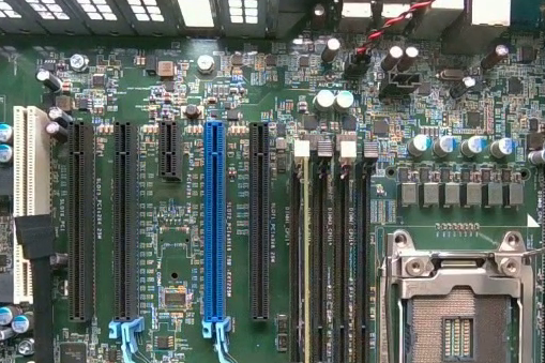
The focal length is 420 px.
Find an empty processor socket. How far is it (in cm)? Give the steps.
Position in the image: (463, 335)
Opposite edges: (397, 335), (531, 332)
Size in the image = sqrt((531 - 397)**2 + (335 - 332)**2) = 134 px
Actual size ~ 6.7 cm
Depth = focal length * actual size / size in the image = 420 * 6.7 / 134 = 21.0 cm
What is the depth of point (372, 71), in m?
0.201
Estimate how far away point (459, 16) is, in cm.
18.0
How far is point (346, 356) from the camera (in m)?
0.199
